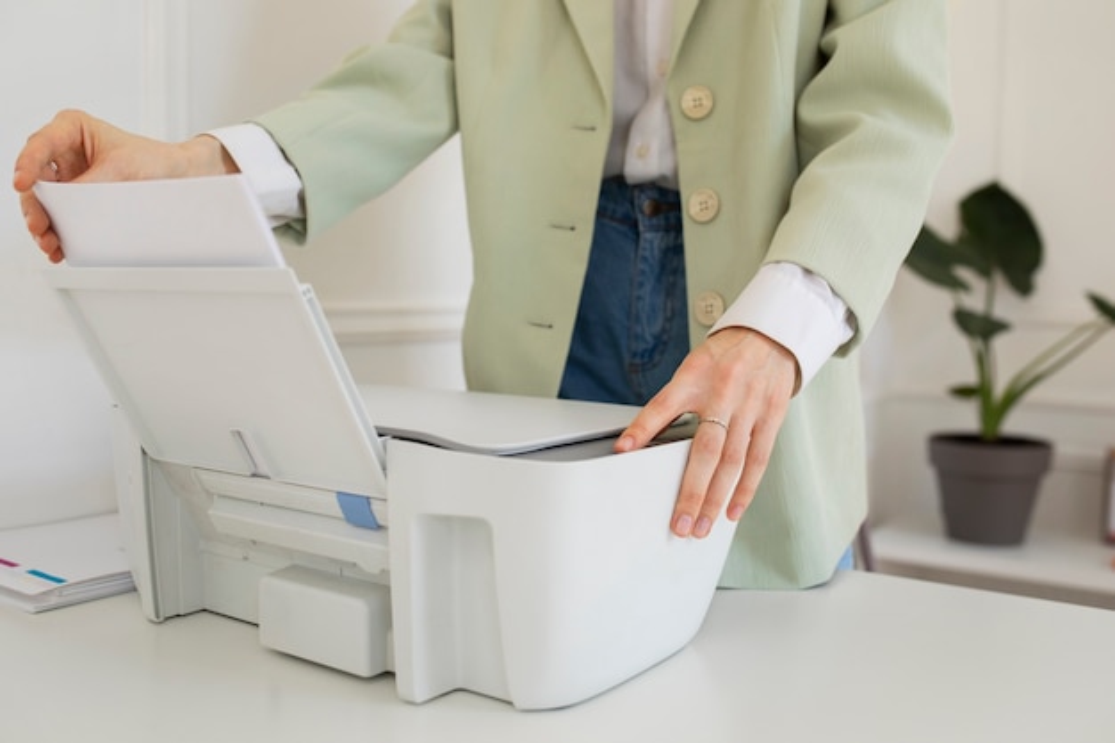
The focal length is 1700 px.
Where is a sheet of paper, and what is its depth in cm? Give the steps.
Location: (161, 223)
Endpoints: (47, 212), (271, 232)
Span in pixels = √((271 − 47)² + (232 − 212)²) = 225 px
Actual span ≈ 16.9 cm
Distance from the camera = focal length × actual span ÷ span in pixels = 1700 × 16.9 ÷ 225 = 127.7 cm
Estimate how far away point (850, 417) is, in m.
1.681
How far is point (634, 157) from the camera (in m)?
1.700
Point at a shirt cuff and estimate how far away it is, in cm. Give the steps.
Location: (793, 314)
Endpoints: (743, 291), (846, 341)
Span in pixels = √((846 − 743)² + (341 − 291)²) = 114 px
Actual span ≈ 9.3 cm
Distance from the camera = focal length × actual span ÷ span in pixels = 1700 × 9.3 ÷ 114 = 138.7 cm
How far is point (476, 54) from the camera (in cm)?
178.9
